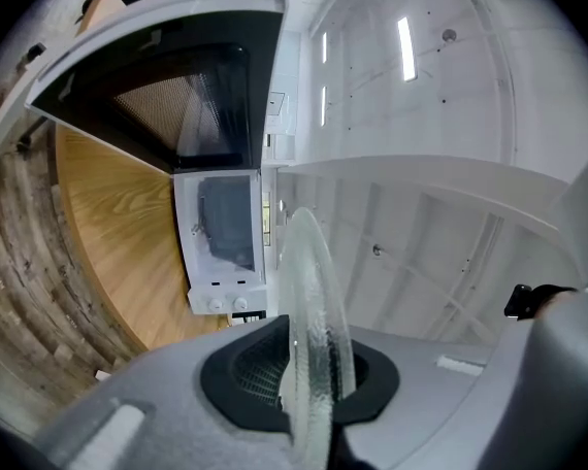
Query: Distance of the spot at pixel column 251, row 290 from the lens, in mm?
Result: 432
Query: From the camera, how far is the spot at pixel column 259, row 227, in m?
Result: 0.420
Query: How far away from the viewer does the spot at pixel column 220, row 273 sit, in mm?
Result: 430
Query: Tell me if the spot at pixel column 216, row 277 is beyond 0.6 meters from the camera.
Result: No
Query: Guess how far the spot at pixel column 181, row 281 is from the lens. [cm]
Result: 38.2
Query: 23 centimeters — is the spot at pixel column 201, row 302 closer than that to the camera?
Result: No
